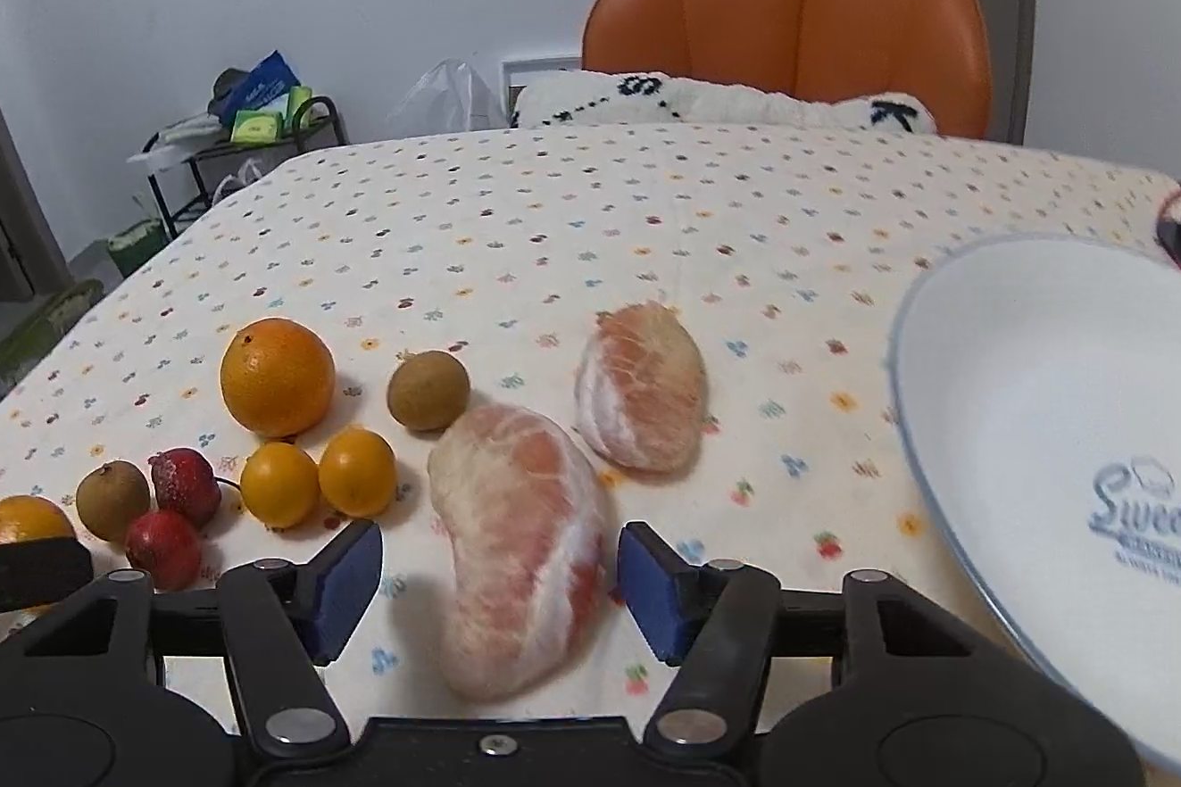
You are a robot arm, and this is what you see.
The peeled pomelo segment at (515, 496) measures four centimetres across.
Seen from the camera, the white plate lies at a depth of seventeen centimetres.
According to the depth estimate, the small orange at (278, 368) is twenty-one centimetres from the camera.
